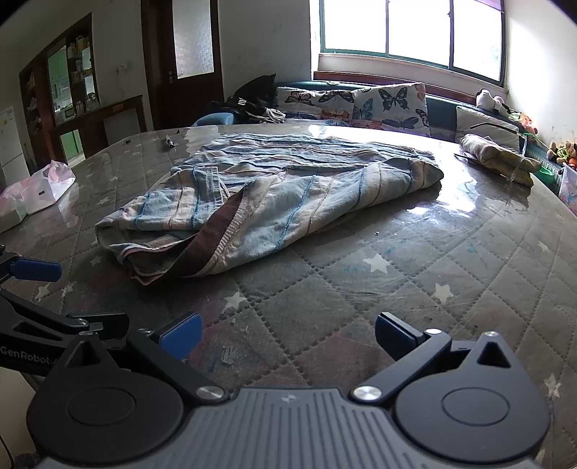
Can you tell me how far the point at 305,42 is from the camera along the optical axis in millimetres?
1645

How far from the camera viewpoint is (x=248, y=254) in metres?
0.205

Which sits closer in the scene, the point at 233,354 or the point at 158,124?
the point at 233,354

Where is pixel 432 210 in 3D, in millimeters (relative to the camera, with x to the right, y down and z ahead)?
(164, -45, 270)

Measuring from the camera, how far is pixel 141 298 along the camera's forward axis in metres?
0.182

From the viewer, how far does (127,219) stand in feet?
0.735

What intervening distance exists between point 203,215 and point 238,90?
207.6 cm

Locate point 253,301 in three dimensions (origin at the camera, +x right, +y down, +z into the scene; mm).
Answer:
(-24, 35, 181)

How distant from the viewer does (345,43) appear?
6.919 feet

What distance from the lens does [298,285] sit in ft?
0.626

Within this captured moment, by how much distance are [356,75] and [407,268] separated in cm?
236.0

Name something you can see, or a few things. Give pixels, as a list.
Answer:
- window [411, 30]

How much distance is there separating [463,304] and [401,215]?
4.79 inches

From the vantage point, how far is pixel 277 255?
0.218m

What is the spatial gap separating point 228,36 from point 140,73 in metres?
1.050

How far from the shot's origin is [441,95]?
177.2 centimetres

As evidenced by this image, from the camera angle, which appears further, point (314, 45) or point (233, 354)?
point (314, 45)

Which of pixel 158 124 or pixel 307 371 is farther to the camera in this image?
pixel 158 124
